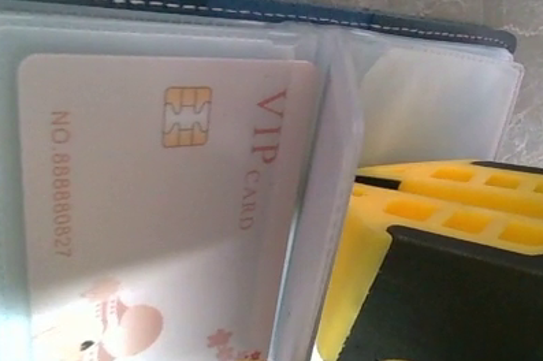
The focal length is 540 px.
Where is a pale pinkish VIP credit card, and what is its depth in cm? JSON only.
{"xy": [164, 163], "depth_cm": 10.3}
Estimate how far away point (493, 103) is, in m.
0.159
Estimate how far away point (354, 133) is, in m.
0.109
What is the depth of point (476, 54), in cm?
14.9
